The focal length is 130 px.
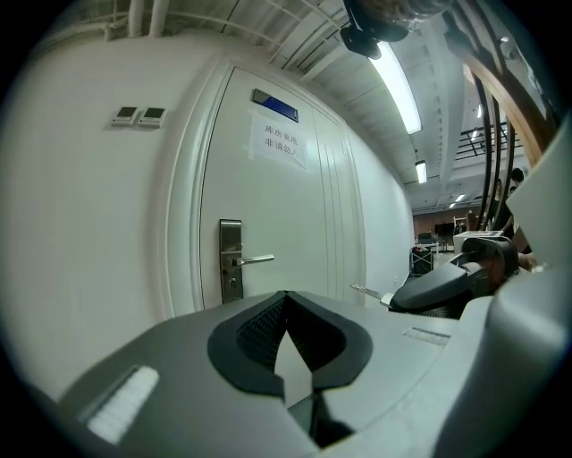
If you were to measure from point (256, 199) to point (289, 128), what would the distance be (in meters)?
0.43

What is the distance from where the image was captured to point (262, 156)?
0.48 meters

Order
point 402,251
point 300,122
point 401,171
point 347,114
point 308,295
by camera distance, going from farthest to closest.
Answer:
point 401,171 → point 402,251 → point 347,114 → point 300,122 → point 308,295

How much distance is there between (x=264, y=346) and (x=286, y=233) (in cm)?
45.1

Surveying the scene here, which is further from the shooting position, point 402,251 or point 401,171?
point 401,171

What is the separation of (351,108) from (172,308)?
2.02 metres

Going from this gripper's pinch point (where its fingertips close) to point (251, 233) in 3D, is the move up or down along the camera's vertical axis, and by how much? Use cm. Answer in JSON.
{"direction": "up", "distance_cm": 3.2}

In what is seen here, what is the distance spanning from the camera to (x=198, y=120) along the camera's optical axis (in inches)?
13.18

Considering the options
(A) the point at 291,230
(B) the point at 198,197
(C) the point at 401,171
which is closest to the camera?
(B) the point at 198,197

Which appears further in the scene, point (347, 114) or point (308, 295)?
point (347, 114)

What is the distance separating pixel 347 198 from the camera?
31.41 inches

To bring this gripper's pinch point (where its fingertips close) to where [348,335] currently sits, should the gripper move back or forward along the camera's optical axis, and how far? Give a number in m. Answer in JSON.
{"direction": "back", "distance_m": 0.059}

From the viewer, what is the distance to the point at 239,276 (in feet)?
1.28

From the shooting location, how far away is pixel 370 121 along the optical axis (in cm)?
124.0

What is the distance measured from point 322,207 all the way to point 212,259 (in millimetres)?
528

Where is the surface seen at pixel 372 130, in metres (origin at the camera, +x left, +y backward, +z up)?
(-1.146, -1.383, 1.289)

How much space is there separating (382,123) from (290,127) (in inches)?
62.48

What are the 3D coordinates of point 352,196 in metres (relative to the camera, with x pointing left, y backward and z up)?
(-0.449, -0.841, 0.208)

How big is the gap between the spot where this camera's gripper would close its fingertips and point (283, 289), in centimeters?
41.9

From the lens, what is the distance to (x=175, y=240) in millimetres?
297

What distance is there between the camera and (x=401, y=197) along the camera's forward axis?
7.070ft

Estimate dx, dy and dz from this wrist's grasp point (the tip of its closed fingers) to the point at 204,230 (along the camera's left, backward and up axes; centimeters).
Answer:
(24.2, -24.7, 4.5)

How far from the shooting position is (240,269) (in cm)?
39.7

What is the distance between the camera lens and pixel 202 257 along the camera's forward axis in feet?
1.14

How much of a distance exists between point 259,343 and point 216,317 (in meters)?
0.03

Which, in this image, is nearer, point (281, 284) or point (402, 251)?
point (281, 284)

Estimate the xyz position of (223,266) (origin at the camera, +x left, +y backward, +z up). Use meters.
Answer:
(0.181, -0.370, -0.114)
